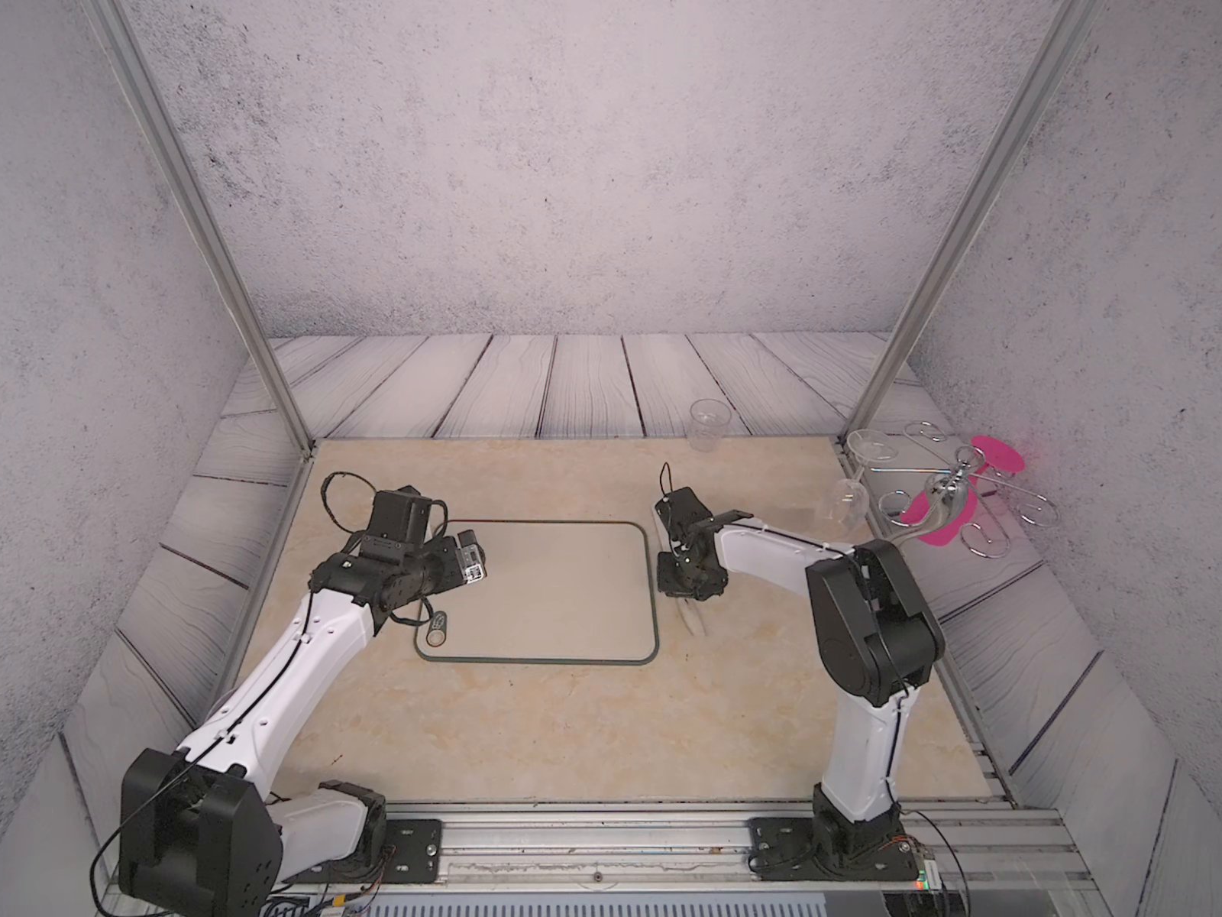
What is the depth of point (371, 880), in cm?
72.3
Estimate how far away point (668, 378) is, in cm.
115.5
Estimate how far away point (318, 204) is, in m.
0.901
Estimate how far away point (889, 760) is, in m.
0.595
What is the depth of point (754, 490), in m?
1.159
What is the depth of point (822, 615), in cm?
54.5
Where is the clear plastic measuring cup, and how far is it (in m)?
(709, 416), 1.221 m
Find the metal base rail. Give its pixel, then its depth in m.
(965, 845), 0.757 m
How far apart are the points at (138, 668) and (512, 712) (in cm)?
51.2
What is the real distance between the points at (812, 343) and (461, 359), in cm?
67.2
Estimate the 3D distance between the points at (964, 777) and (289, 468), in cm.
129.4
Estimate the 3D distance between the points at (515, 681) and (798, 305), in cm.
81.5
